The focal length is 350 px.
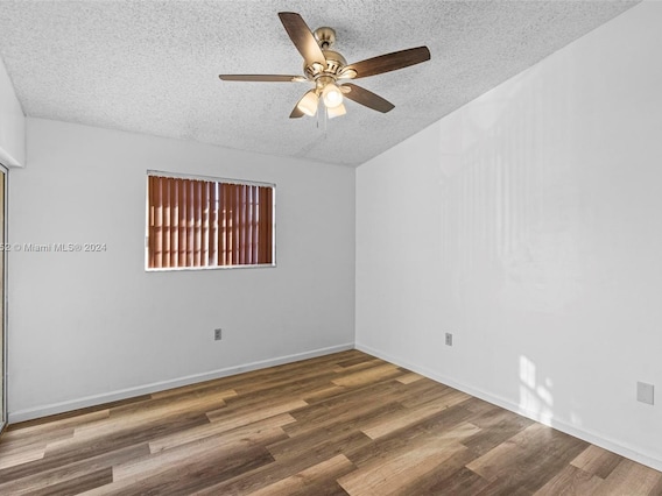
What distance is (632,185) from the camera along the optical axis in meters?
2.31

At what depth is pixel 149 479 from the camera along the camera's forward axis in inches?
81.4

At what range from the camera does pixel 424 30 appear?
2.30 metres

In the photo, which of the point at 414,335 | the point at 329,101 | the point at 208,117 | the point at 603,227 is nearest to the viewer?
the point at 329,101

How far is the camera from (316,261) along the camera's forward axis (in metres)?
4.31

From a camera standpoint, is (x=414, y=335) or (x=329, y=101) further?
(x=414, y=335)

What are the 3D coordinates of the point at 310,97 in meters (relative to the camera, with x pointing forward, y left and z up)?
(2.13, 0.12, 0.91)

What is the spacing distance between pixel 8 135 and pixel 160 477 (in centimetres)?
235

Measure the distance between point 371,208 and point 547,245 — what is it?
6.86 feet

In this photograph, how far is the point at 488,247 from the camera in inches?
124

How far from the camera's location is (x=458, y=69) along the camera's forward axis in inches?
109

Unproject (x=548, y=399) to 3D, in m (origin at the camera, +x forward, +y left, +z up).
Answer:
(2.72, -1.68, -1.17)

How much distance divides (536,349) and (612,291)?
0.71m

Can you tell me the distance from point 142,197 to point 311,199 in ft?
5.98

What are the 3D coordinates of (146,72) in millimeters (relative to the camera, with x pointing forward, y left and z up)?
(2416, 1266, 1203)

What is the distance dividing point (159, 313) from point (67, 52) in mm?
2151

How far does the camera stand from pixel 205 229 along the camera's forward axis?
3584mm

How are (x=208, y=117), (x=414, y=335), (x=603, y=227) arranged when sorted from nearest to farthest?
(x=603, y=227), (x=208, y=117), (x=414, y=335)

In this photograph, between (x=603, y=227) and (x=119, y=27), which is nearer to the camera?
(x=119, y=27)

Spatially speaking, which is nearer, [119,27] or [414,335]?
[119,27]

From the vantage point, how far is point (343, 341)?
455 centimetres

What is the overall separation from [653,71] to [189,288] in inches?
155

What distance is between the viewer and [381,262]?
4.26 meters
